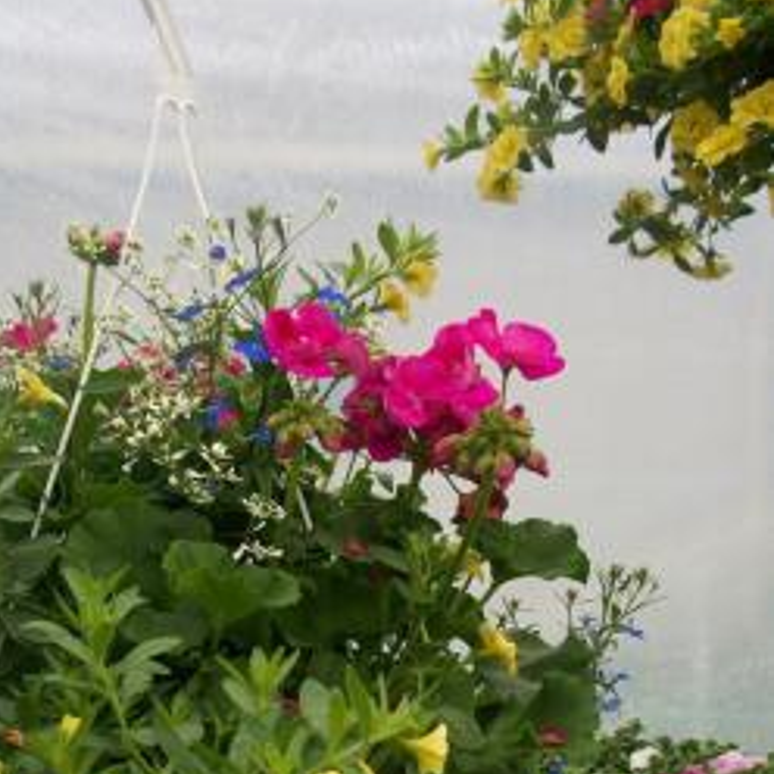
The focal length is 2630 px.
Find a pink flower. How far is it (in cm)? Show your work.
Position in the image: (516, 344)
Opposite edges: (466, 323), (563, 369)
Apparent span = √((563 − 466)² + (369 − 323)²) = 107 px
True span ≈ 4.5 cm
Depth = focal length × true span ÷ apparent span = 2630 × 4.5 ÷ 107 = 110.6 cm
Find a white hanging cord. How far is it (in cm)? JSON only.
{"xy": [163, 104], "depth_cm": 119.9}
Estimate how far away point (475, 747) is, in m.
1.09
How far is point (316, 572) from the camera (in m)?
1.15
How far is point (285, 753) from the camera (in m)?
0.99
